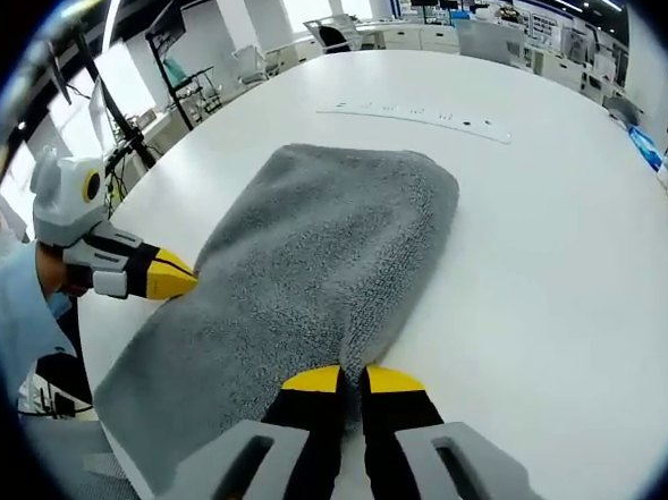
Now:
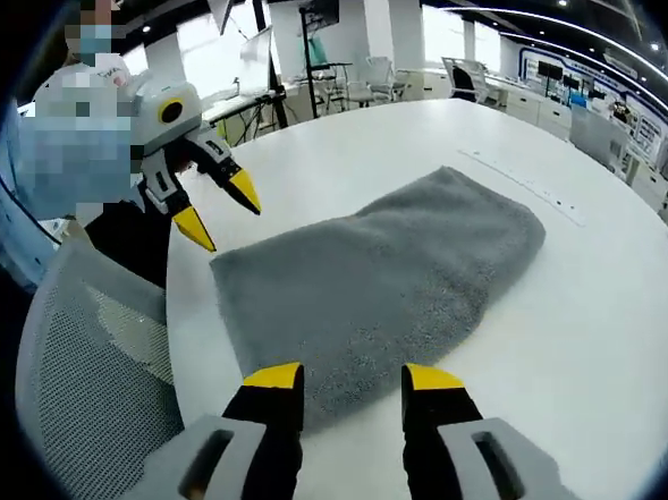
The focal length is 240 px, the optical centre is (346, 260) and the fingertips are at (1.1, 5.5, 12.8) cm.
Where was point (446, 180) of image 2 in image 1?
[284, 169]
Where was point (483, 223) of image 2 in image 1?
[357, 206]
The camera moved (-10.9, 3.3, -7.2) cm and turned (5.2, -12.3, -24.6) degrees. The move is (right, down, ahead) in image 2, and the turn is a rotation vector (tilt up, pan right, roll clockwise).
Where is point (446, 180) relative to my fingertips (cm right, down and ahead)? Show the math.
Match in image 1: (284, 169)
Lens distortion: too large to triangulate
Estimated depth ~ 29.7 cm
Right of the camera ~ 13.8 cm
Down from the camera ~ -11.0 cm
From the fingertips = (right, down, depth) - fingertips = (13.8, -11.0, 29.7) - (1.1, 5.5, 12.8) = (12.7, -16.5, 16.9) cm
Between the fingers? no
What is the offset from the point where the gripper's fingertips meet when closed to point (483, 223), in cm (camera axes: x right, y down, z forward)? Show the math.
Match in image 1: (357, 206)
Lens distortion: too large to triangulate
Estimated depth ~ 24.3 cm
Right of the camera ~ 16.0 cm
Down from the camera ~ -4.3 cm
From the fingertips = (right, down, depth) - fingertips = (16.0, -4.3, 24.3) - (1.1, 5.5, 12.8) = (14.9, -9.8, 11.5) cm
Between the fingers? no
